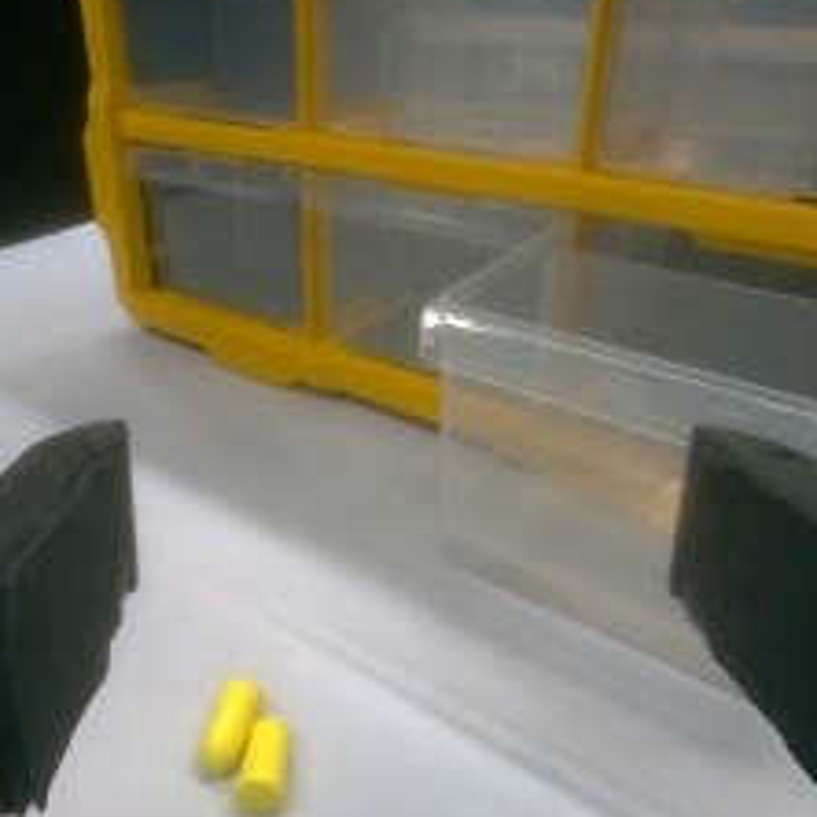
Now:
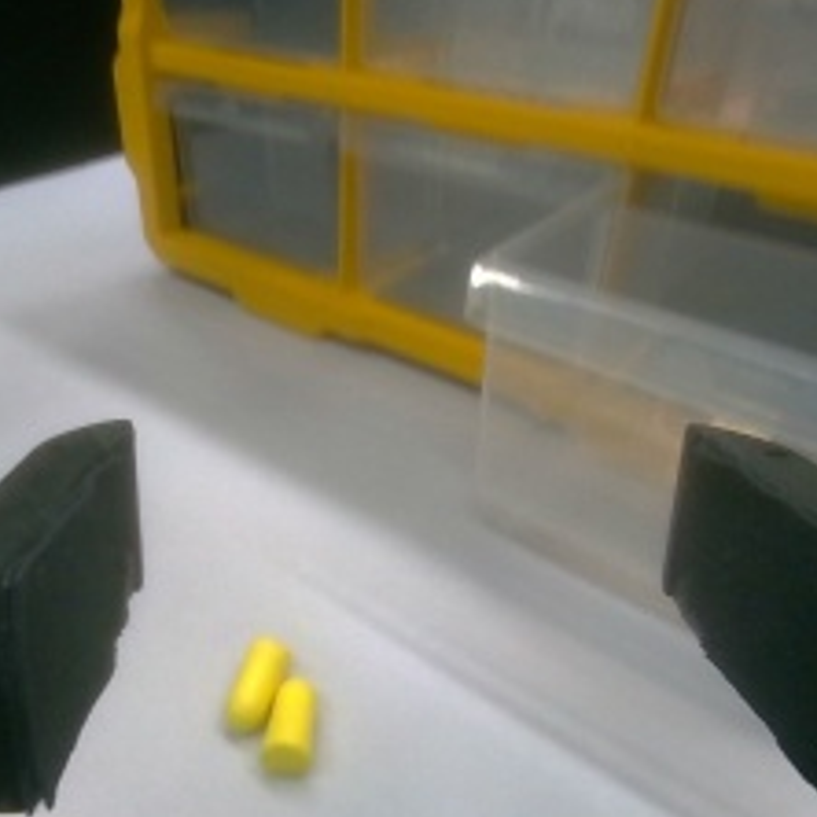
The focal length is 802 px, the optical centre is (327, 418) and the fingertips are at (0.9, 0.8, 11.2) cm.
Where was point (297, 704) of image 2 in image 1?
[271, 742]
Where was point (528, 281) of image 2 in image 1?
[480, 321]
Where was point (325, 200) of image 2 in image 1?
[290, 255]
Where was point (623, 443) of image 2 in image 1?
[586, 475]
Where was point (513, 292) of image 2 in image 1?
[466, 331]
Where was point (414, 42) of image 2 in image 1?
[369, 104]
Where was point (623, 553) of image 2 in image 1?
[590, 583]
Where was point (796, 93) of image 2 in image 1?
[726, 141]
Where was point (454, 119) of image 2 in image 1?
[409, 174]
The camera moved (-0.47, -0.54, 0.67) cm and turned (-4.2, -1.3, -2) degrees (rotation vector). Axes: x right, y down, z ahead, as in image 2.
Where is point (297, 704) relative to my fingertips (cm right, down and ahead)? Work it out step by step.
Same point in image 1: (271, 742)
Lens distortion: small
With the camera's turn undone = (271, 742) rotated by (4.2, 1.3, 2) degrees = (281, 673)
Parallax in y = 673 - 704 = -31 px
Pixels from centre = 673 - 418 = 255 px
Depth = (focal length · move down - pixels from centre · move ahead) / parallax = (802 · (-0.54) - 255 · 0.67) / (-31) = (-433.08 - 170.85) / (-31) = -603.93 / (-31) = 19.5 cm
Right of the camera = (x - centre x) · depth / focal length = (297 - 327) · 19.5 / 802 = -0.7 cm
Down from the camera = (y - centre y) · depth / focal length = (704 - 418) · 19.5 / 802 = 7.0 cm
Offset = (right, down, depth) - fingertips = (-0.7, 7.0, 19.5) - (0.9, 0.8, 11.2) = (-1.6, 6.2, 8.3) cm
Between the fingers? no
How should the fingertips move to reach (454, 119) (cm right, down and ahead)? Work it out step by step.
Same point in image 1: (409, 174)
Lens distortion: small, but there's too little parallax to triangulate reliably
Estimated depth ≈ 28.9 cm
Right of the camera = (x - centre x) · depth / focal length = (454 - 327) · 28.9 / 802 = 4.6 cm
Down from the camera = (y - centre y) · depth / focal length = (119 - 418) · 28.9 / 802 = -10.8 cm
Offset = (right, down, depth) - fingertips = (4.6, -10.8, 28.9) - (0.9, 0.8, 11.2) = (3.7, -11.6, 17.7) cm
Between the fingers? no
